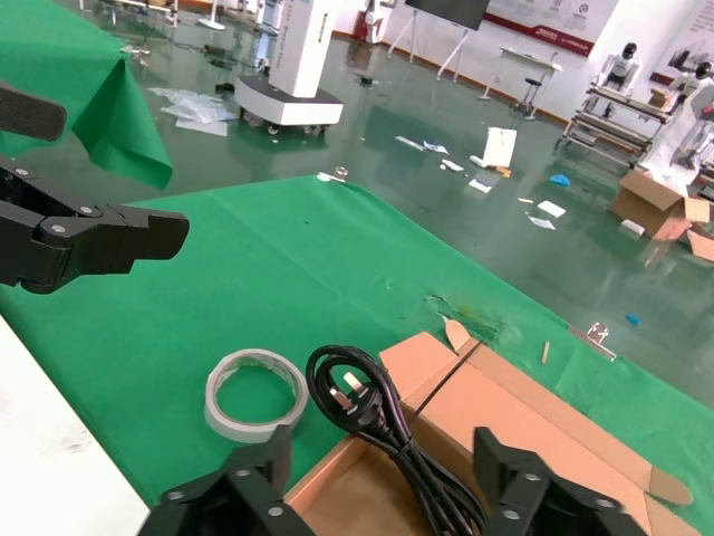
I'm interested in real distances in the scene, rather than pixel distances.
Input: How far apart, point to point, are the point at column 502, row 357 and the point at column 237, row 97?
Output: 284.4cm
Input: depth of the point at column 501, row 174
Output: 393.0cm
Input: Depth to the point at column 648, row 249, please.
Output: 353.0cm
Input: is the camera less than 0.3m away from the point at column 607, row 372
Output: no
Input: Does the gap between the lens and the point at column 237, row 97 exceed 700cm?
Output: no
